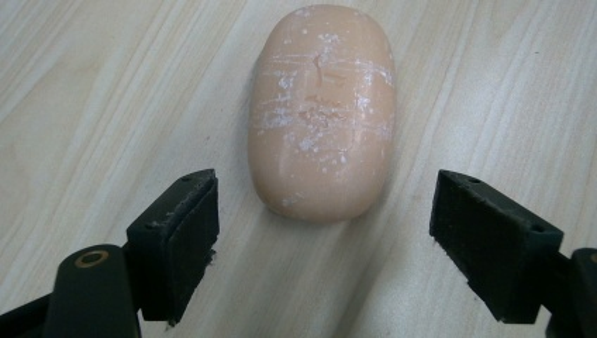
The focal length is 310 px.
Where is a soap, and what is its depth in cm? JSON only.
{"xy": [321, 113], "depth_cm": 11.3}
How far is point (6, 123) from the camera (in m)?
0.144
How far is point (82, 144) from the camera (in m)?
0.141
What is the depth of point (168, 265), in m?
0.065
